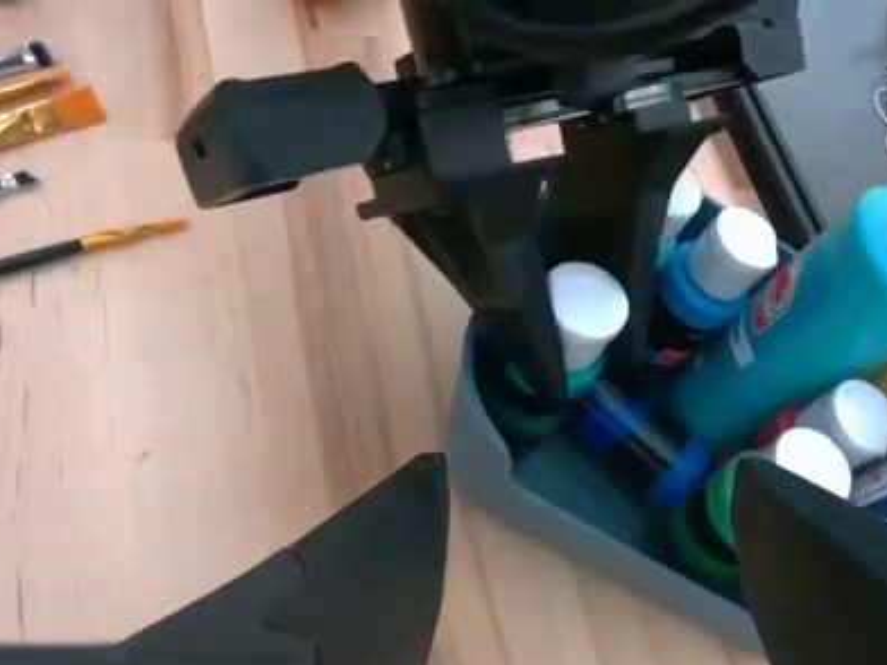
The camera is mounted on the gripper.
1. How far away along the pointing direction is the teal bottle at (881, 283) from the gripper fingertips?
Estimated 12.2 centimeters.
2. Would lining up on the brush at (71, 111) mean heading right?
No.
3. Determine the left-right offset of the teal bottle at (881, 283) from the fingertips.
Estimate: 9.3 centimeters to the right.
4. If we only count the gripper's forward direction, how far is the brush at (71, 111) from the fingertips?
Approximately 22.2 centimeters.
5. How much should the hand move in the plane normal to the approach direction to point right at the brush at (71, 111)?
It's 19.9 centimeters to the left and 6.6 centimeters up.
